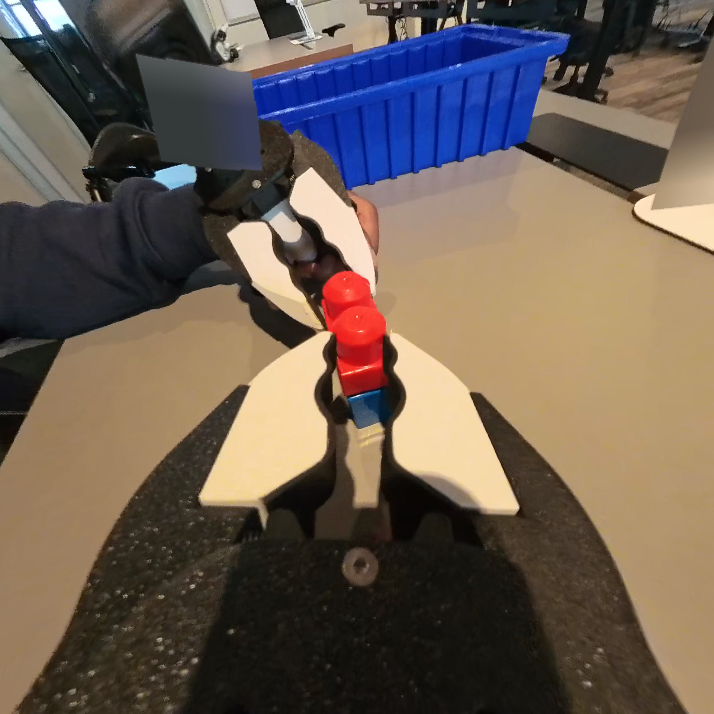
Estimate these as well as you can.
The z-distance from the camera to pixel (x=225, y=402) is 88 mm.
The camera depth at pixel (x=302, y=376) is 100 mm.
Of pixel (x=148, y=266) and pixel (x=587, y=317), the lower depth value goes to pixel (x=587, y=317).
Pixel (x=619, y=508) has a depth from the camera of 147 mm.
